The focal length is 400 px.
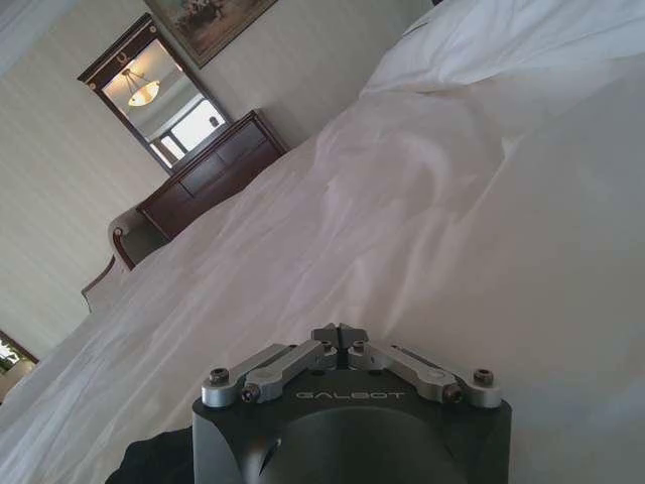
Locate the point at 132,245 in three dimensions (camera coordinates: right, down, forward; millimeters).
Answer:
(-1320, 1, 2790)

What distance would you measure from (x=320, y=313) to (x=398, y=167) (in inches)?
8.09

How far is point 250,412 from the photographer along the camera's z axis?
0.115 meters

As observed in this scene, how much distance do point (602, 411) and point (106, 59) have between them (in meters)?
3.521

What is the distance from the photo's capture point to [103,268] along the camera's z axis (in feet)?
11.367

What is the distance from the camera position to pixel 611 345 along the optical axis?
0.426 ft

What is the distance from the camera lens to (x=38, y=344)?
365.3 cm

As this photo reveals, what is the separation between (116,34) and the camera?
287.4cm

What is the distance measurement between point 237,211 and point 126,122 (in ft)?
8.630

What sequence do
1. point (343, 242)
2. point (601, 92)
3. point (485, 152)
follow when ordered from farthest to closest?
point (343, 242), point (485, 152), point (601, 92)

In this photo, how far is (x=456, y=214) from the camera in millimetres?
238

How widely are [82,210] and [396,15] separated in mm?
2956

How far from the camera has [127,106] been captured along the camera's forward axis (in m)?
3.032

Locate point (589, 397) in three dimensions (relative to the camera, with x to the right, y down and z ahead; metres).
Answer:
(0.085, 0.048, 0.123)

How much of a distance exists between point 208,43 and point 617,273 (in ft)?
10.844

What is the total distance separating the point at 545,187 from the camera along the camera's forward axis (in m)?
0.207

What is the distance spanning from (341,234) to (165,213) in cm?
278.0

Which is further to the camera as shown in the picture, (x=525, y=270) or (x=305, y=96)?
(x=305, y=96)

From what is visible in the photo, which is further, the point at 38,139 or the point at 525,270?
the point at 38,139

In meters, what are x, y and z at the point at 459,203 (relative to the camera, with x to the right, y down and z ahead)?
(0.090, -0.027, 0.253)

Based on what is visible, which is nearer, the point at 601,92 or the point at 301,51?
the point at 601,92

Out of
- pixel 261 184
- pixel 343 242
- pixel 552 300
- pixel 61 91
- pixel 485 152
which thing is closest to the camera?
pixel 552 300

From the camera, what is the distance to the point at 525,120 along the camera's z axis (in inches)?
13.20
